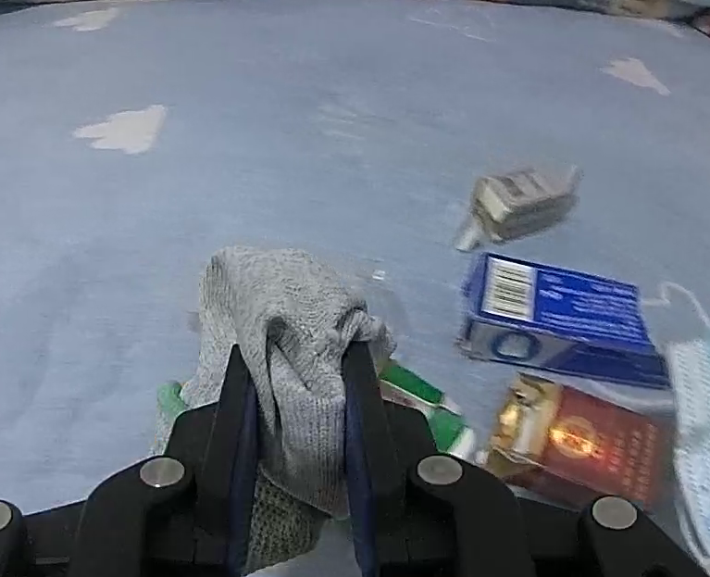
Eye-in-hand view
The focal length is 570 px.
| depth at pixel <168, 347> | 284 mm |
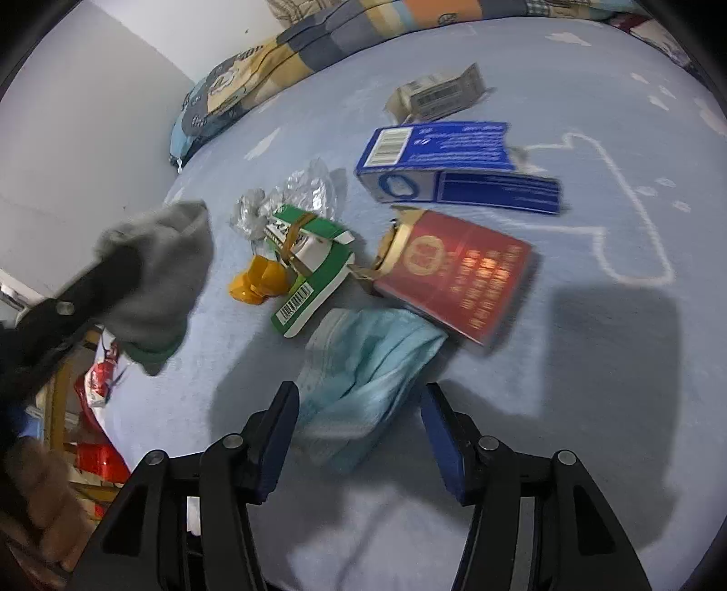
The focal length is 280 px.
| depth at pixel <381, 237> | 172 mm |
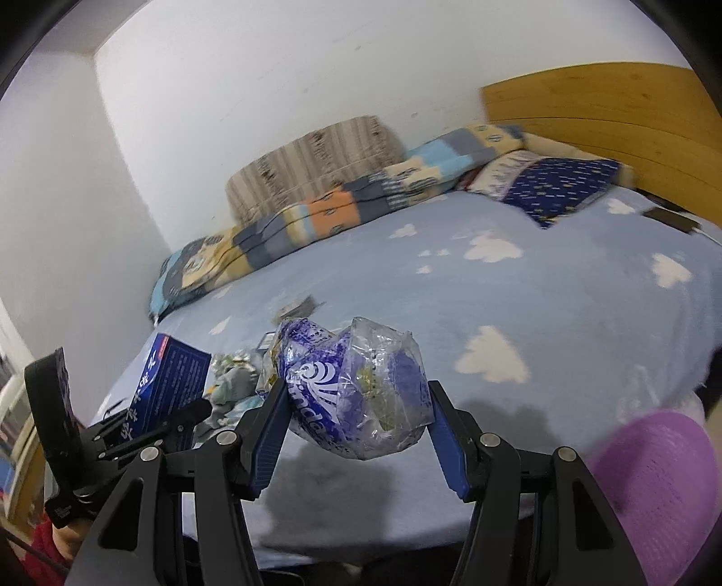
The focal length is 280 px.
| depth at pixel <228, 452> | 69 mm |
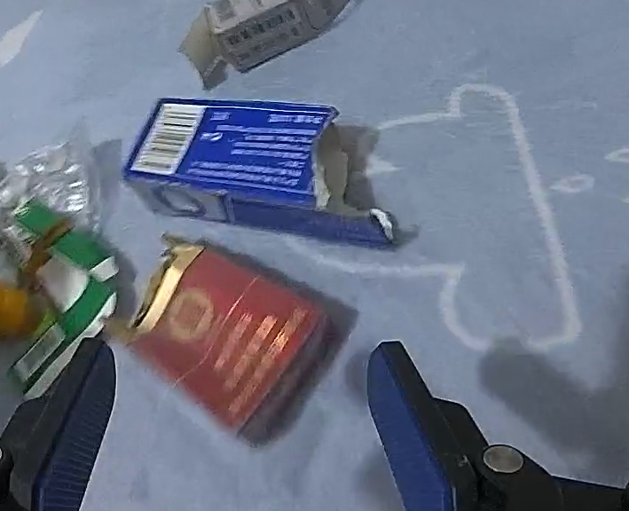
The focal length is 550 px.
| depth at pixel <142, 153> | 240 mm |
